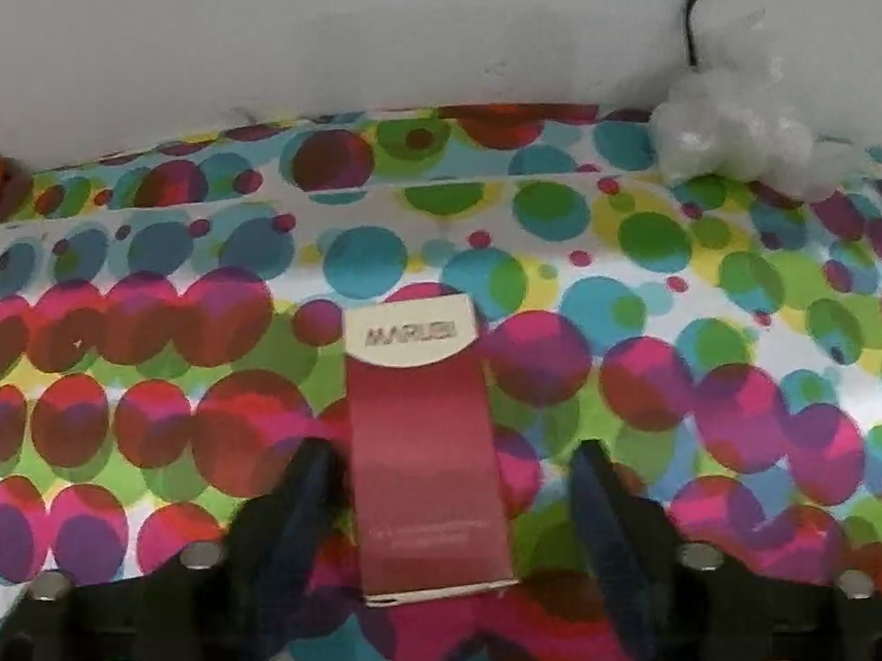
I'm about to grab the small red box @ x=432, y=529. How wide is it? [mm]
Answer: Approximately 27 millimeters.
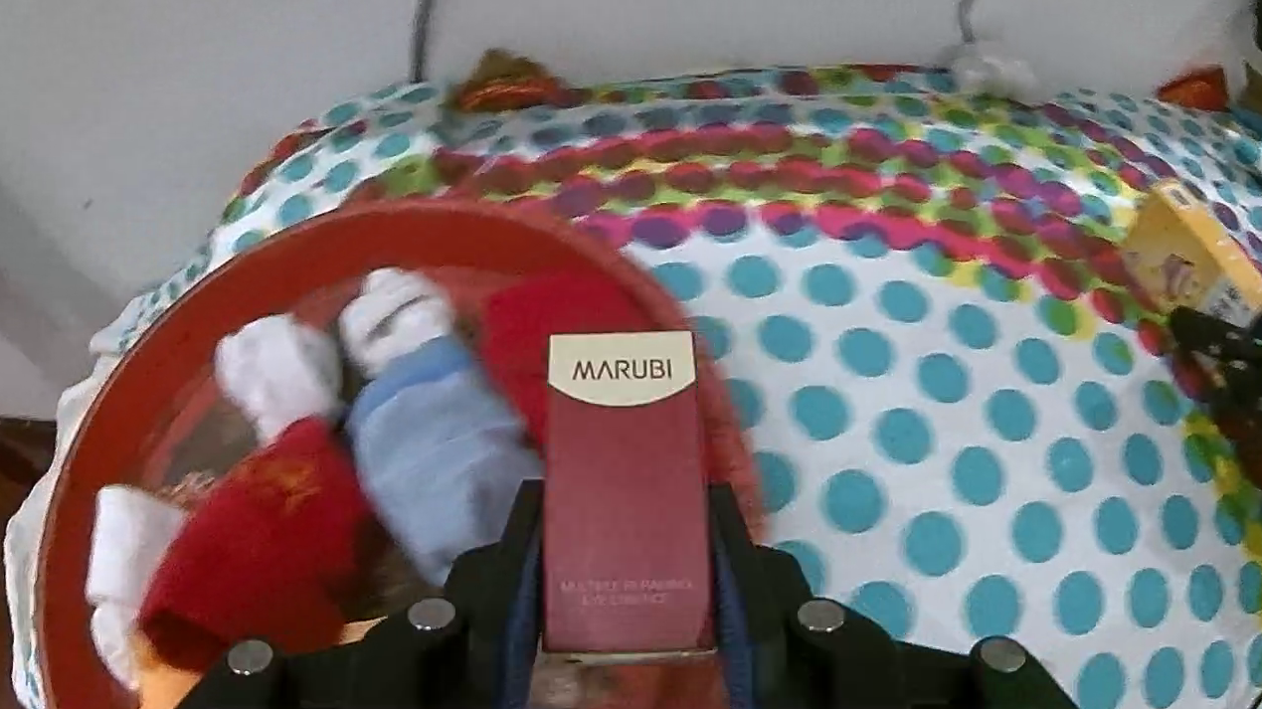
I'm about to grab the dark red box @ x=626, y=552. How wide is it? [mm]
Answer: Approximately 27 millimeters.
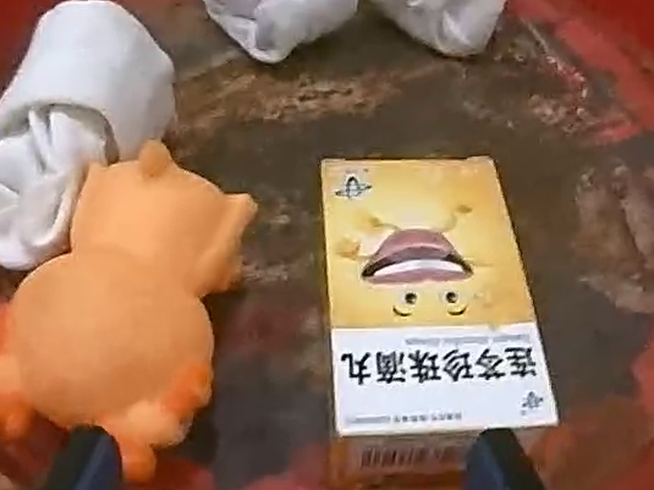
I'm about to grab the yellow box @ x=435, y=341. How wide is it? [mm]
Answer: Approximately 50 millimeters.
